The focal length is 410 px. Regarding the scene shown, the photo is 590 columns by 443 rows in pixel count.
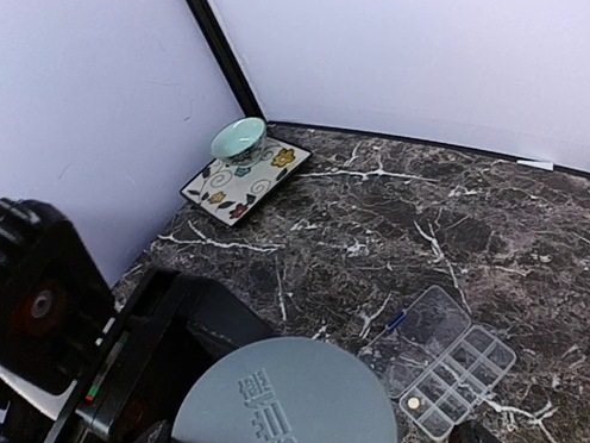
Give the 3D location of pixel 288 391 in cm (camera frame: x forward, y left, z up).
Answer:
(8.6, 0.2, -3.8)

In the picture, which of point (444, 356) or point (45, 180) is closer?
point (444, 356)

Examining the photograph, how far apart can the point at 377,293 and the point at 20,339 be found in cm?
47.3

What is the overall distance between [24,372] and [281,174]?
0.671 m

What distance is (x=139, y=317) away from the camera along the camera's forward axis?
14.7 centimetres

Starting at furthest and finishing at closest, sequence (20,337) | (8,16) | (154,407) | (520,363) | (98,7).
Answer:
(98,7) > (8,16) > (520,363) > (154,407) > (20,337)

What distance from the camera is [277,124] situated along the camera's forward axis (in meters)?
0.897

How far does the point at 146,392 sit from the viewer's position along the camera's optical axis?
12.8cm

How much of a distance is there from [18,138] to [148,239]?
34.6 cm

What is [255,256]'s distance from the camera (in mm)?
636

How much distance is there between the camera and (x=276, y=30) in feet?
2.369

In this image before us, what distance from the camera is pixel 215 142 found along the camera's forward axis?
0.793 metres

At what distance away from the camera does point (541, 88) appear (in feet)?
1.601

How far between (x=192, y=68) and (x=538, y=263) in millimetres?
744

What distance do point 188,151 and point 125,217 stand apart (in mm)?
198

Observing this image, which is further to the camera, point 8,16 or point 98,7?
point 98,7

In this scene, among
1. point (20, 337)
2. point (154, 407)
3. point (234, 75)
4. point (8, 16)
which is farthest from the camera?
point (234, 75)

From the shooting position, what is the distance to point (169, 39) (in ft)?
2.471

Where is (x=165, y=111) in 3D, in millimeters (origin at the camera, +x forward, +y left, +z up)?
(792, 266, 227)

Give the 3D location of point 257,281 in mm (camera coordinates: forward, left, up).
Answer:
(600, 56, -89)

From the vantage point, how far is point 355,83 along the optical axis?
71.3cm

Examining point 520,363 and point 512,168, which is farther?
point 512,168

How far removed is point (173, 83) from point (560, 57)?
0.704 metres
